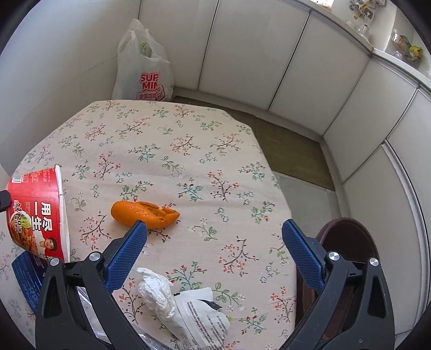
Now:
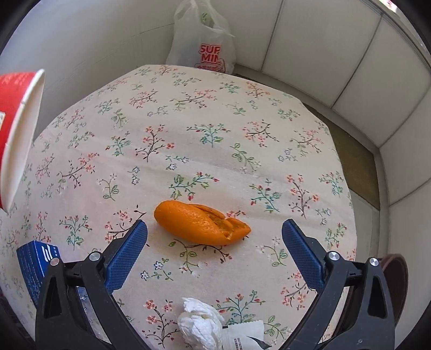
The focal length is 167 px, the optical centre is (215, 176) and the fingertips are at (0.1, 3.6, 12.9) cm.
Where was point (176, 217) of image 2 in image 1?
[125, 211]
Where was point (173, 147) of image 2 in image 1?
[120, 166]
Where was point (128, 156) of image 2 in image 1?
[89, 177]
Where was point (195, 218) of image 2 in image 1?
[137, 209]
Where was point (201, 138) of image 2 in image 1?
[139, 157]
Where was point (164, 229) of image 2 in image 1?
[119, 222]
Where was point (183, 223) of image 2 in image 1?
[129, 214]
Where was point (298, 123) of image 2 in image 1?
[219, 130]
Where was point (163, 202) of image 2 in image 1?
[115, 203]
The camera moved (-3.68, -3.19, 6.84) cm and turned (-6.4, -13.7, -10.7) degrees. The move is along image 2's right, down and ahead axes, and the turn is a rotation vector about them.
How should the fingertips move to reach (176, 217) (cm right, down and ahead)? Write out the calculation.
Match in image 1: (125, 211)
Lens distortion: significant, but it mostly cancels in the depth
Without the rotation = (125, 211) rotated by (6.4, 13.7, 10.7) degrees = (169, 178)
Disparity in y = 178 - 217 = -39 px
Pixels from centre = 178 - 176 = 2 px
Depth = (focal length * move down - pixels from centre * move ahead) / disparity = (167 * (-3.19) - 2 * 6.84) / (-39) = (-532.73 - 13.68) / (-39) = -546.41 / (-39) = 14.0 cm
Right of the camera: about -3.4 cm
Down from the camera: about 3.7 cm
Offset = (right, down, depth) - fingertips = (-3.4, 3.7, 14.0) - (0.1, 3.6, 12.9) = (-3.5, 0.1, 1.1) cm
Between the fingers? maybe
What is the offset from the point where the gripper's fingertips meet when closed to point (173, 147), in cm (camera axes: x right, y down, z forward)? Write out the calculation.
Match in image 1: (120, 166)
Lens distortion: too large to triangulate
Estimated depth: about 20.7 cm
Right of the camera: about -5.4 cm
Down from the camera: about -3.7 cm
Offset = (right, down, depth) - fingertips = (-5.4, -3.7, 20.7) - (0.1, 3.6, 12.9) = (-5.5, -7.3, 7.8) cm
Between the fingers? no
